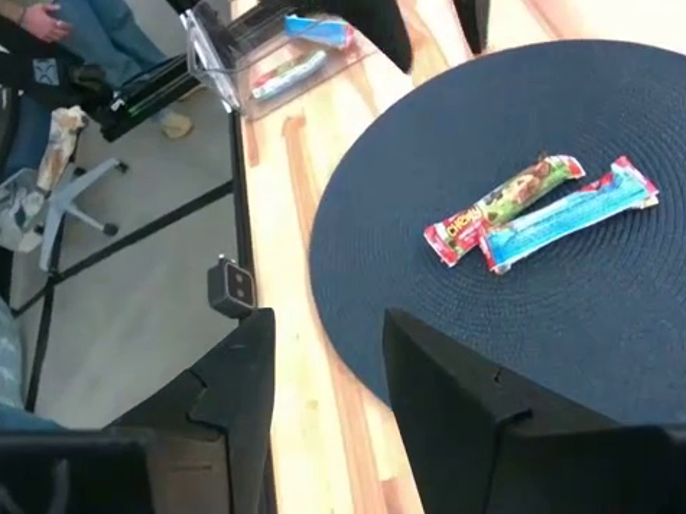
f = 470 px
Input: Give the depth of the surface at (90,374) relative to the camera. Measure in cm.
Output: 178.6
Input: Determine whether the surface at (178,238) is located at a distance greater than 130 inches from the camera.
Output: No.
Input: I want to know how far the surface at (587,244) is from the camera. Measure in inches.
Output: 15.1
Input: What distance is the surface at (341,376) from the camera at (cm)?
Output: 42.7
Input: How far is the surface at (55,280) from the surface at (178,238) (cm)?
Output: 81.2
